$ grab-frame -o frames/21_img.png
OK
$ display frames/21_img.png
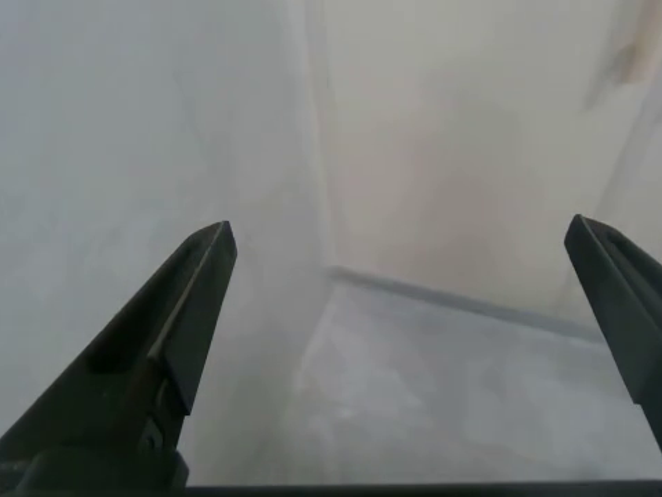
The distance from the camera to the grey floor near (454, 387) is 781 millimeters.
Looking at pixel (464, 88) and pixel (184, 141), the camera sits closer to pixel (184, 141).
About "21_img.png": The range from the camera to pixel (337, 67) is 551 millimeters.
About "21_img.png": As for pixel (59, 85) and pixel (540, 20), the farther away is pixel (540, 20).
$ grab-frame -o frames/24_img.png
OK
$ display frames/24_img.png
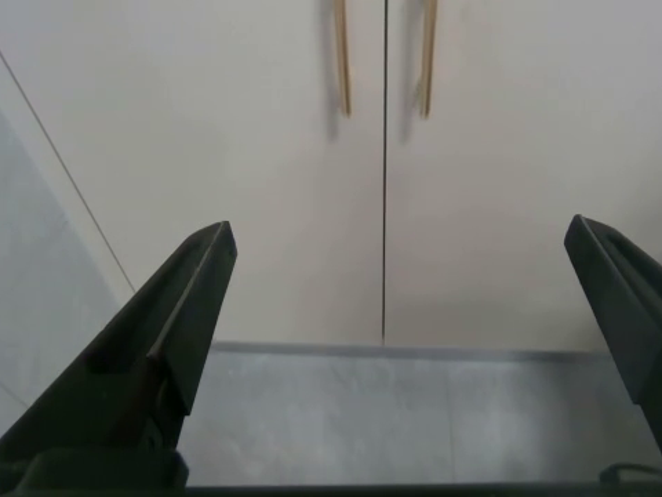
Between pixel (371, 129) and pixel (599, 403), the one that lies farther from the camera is pixel (599, 403).
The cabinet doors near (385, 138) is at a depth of 481 millimeters.
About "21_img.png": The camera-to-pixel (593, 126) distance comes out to 483 millimeters.
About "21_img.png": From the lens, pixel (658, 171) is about 491 millimeters away.
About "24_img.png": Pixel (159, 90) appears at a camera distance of 471 millimeters.
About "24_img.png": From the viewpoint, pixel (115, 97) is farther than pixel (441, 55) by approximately 72 millimeters.
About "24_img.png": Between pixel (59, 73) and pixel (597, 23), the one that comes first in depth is pixel (597, 23).
